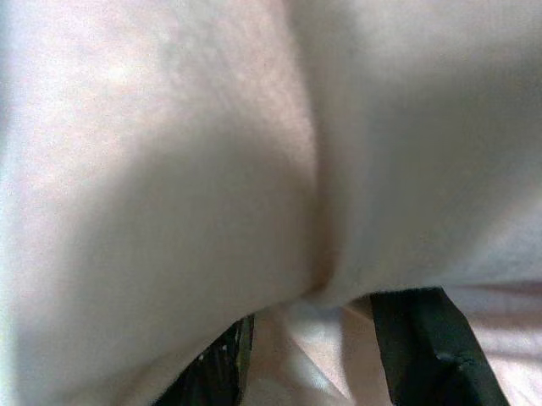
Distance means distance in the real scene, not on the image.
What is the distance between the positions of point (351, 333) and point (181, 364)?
40mm

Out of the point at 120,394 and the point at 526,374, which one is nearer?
the point at 120,394

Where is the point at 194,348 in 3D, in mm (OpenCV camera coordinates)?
(-15, 27, 65)

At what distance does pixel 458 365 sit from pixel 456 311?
0.01m

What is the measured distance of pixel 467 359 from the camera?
70 millimetres

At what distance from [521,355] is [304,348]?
0.06 m

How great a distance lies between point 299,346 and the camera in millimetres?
104

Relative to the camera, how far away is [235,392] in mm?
74

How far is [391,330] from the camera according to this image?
0.229 ft

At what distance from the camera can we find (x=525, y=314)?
8.1cm

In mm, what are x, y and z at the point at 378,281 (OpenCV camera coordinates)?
(22, 17, 73)

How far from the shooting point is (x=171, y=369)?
6.1 centimetres

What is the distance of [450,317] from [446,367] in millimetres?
10

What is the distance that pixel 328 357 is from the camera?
10.1 cm

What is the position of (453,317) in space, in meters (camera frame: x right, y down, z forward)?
(0.036, 0.023, 0.069)

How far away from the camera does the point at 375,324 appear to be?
0.08m

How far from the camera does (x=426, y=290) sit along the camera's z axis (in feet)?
0.23
